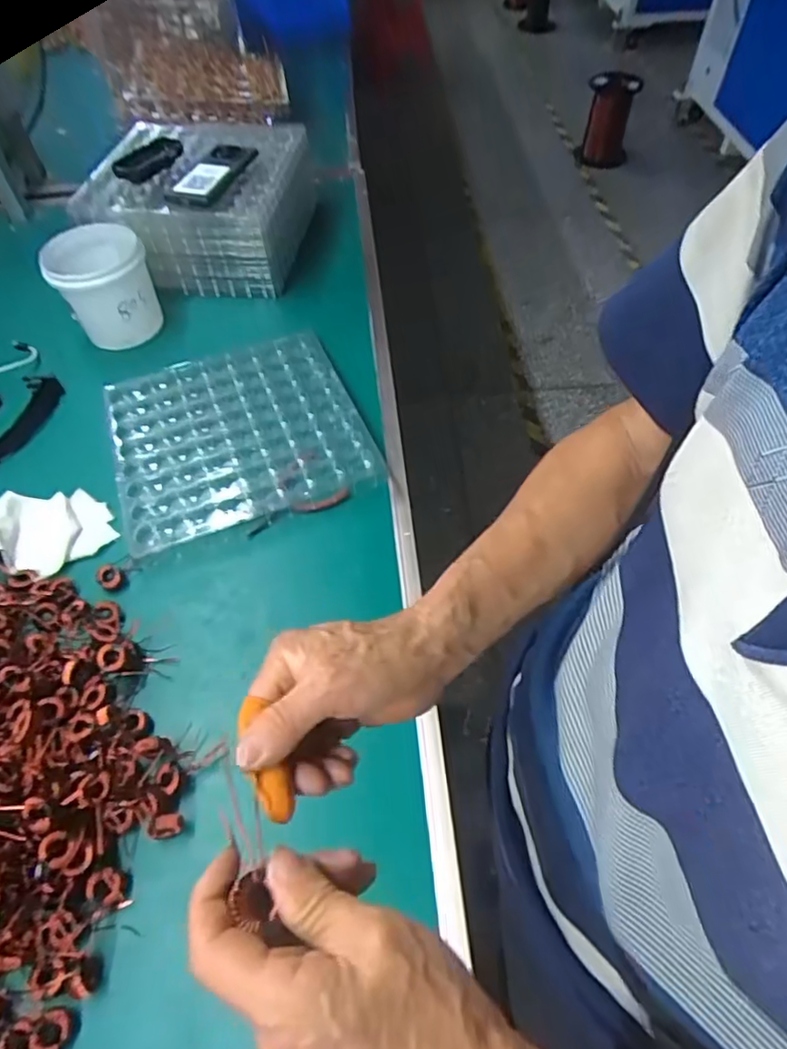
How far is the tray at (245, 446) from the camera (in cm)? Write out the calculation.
Edge pixels: (115, 481), (355, 403)
Actual span ≈ 30.5 cm
Span in pixels = √((355 - 115)² + (481 - 403)²) = 252 px
Focal length ≈ 600 px
Distance = focal length · actual span / span in pixels = 600 · 30.5 / 252 = 72.6 cm
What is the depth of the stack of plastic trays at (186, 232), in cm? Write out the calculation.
Edge pixels: (67, 210), (315, 210)
Actual span ≈ 38.6 cm
Span in pixels = 315 - 67 = 248 px
Distance = focal length · actual span / span in pixels = 600 · 38.6 / 248 = 93.4 cm
